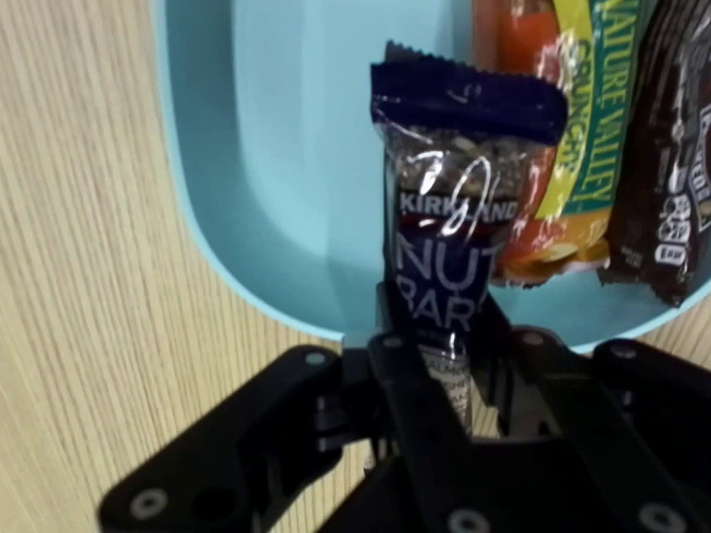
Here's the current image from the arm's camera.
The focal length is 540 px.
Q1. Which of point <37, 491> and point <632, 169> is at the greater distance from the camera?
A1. Point <37, 491>

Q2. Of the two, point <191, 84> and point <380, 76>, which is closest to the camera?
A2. Point <380, 76>

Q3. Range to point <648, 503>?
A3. 74 millimeters

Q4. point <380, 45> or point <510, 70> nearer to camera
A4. Point <510, 70>

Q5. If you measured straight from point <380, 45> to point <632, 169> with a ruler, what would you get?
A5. 86 millimeters

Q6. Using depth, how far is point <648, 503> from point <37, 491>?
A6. 345 millimeters

